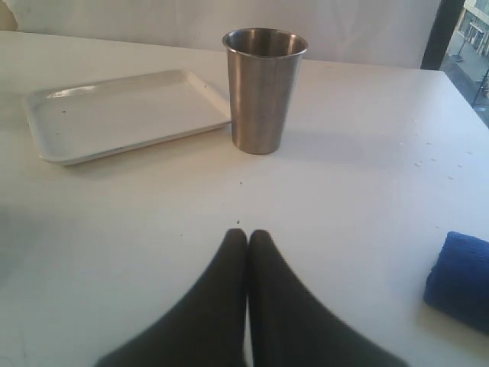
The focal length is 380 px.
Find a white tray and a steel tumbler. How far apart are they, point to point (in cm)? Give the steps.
White tray: at (122, 112), depth ≈ 52.5 cm
Steel tumbler: at (261, 87), depth ≈ 38.2 cm
Difference across the image ≈ 18.6 cm
Depth difference = 52.5 − 38.2 = 14.3 cm
Distance = √(difference across the image² + depth difference²) = √(18.6² + 14.3²) = 23.5 cm
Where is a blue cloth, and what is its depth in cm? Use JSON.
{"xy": [459, 279], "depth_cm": 27.0}
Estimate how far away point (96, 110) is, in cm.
52.6
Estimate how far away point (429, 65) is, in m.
0.724
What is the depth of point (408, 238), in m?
0.354
